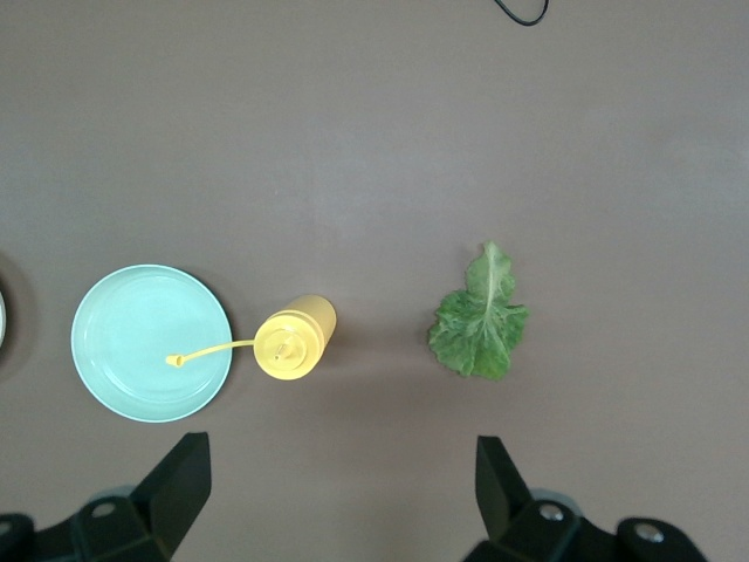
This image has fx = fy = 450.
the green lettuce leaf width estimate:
0.106 m
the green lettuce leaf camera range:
0.563 m
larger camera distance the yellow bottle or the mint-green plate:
the mint-green plate
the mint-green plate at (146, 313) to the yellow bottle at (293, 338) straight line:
0.267 m
